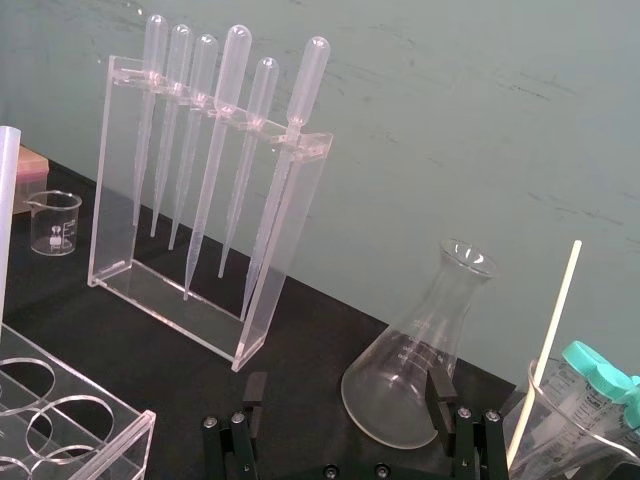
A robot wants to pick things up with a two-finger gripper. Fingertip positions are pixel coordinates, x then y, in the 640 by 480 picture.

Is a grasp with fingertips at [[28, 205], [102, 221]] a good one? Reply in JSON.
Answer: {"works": false, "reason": "slips"}

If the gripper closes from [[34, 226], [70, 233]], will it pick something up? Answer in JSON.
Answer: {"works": false, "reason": "too_narrow"}

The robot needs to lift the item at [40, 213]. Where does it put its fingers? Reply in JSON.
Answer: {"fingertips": [[28, 237], [79, 219]]}

